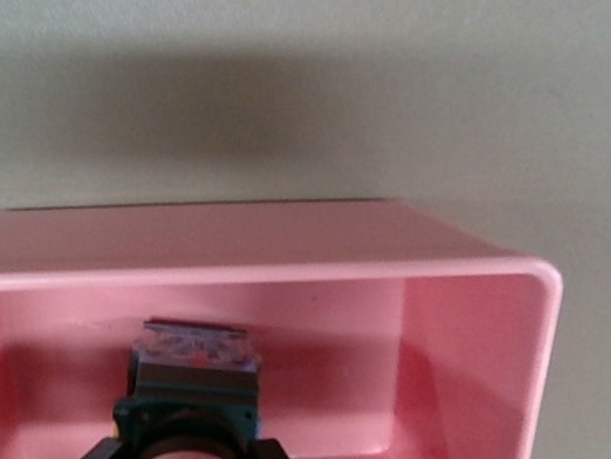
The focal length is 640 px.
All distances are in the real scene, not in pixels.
measured distance the point at (181,47) to the point at (196,317): 82 millimeters
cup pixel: not found
pink tray pixel: (199,277)
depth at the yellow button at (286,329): not in the image
